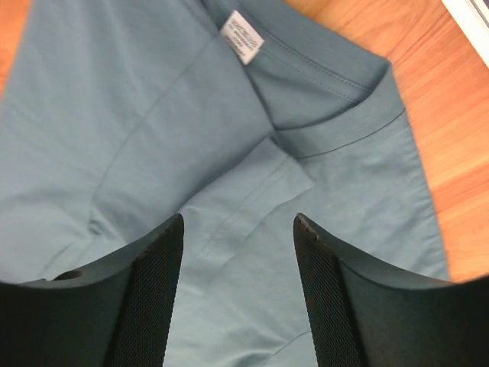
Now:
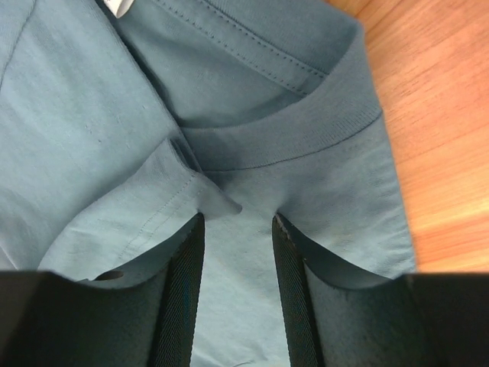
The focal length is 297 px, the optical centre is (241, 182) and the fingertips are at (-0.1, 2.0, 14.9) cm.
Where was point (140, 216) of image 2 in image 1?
[240, 194]
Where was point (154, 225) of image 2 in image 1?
[248, 202]
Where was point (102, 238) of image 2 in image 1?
[205, 216]
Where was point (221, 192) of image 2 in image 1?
[303, 170]
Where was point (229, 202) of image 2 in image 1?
[308, 178]
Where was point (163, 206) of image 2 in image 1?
[260, 184]
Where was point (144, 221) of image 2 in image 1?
[242, 198]
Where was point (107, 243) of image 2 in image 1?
[206, 223]
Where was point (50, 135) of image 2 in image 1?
[172, 145]
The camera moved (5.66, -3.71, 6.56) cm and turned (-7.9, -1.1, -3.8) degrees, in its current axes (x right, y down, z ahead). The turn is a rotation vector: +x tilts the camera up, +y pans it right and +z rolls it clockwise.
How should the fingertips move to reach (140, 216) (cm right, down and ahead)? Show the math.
Same point in image 1: (240, 194)
Lens distortion: small
Corrected for the turn = (240, 194) rotated by (7.9, 1.1, 3.8) degrees = (246, 153)
Disparity in x = 246 − 140 = 106 px
Pixels from centre = 246 − 241 = 5 px
Depth = (focal length × move right − pixels from centre × move ahead) / disparity = (297 × 5.66 − 5 × 6.56) / 106 = (1681.02 − 32.8) / 106 = 1648.22 / 106 = 15.5 cm
Right of the camera = (x − centre x) × depth / focal length = (140 − 241) × 15.5 / 297 = -5.3 cm
Down from the camera = (y − centre y) × depth / focal length = (216 − 182) × 15.5 / 297 = 1.8 cm
Offset = (right, down, depth) − fingertips = (-5.3, 1.8, 15.5) − (-0.1, 2.0, 14.9) = (-5.2, -0.2, 0.6) cm
If I closed now, would that point be between the fingertips? no
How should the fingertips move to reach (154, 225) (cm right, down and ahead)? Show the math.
Same point in image 1: (248, 202)
Lens distortion: small
Corrected for the turn = (248, 202) rotated by (7.9, 1.1, 3.8) degrees = (254, 162)
Disparity in x = 254 − 154 = 100 px
Pixels from centre = 254 − 241 = 13 px
Depth = (focal length × move right − pixels from centre × move ahead) / disparity = (297 × 5.66 − 13 × 6.56) / 100 = (1681.02 − 85.28) / 100 = 1595.74 / 100 = 16.0 cm
Right of the camera = (x − centre x) × depth / focal length = (154 − 241) × 16.0 / 297 = -4.7 cm
Down from the camera = (y − centre y) × depth / focal length = (225 − 182) × 16.0 / 297 = 2.3 cm
Offset = (right, down, depth) − fingertips = (-4.7, 2.3, 16.0) − (-0.1, 2.0, 14.9) = (-4.6, 0.3, 1.1) cm
If I closed now, would that point be between the fingertips? maybe
